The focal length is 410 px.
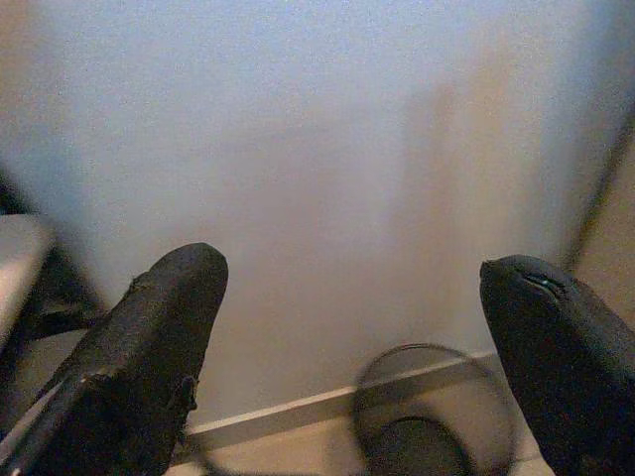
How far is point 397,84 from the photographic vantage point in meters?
0.444

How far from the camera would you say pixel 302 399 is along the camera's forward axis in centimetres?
81.3

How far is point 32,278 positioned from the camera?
0.331m

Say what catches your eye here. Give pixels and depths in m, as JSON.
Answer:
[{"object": "bin", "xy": [432, 417], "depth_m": 0.836}]

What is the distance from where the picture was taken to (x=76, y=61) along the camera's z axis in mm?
356

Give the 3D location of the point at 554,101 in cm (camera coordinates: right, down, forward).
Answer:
(28.9, -17.1, 50.4)

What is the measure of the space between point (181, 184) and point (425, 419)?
2.260 ft

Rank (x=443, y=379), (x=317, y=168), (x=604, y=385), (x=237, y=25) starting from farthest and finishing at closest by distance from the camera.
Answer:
(x=443, y=379)
(x=317, y=168)
(x=237, y=25)
(x=604, y=385)

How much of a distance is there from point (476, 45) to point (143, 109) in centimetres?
35.4

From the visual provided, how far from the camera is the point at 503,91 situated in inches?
18.86

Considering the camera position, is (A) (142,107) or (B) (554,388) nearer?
(B) (554,388)

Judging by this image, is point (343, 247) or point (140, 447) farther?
point (343, 247)

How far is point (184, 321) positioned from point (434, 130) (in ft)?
1.536

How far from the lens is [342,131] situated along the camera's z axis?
0.462 m

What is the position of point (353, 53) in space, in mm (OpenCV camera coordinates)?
(32, -189, 412)

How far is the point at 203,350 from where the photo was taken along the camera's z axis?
0.086m

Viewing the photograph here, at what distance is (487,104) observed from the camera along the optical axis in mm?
484

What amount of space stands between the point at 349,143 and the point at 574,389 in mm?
429
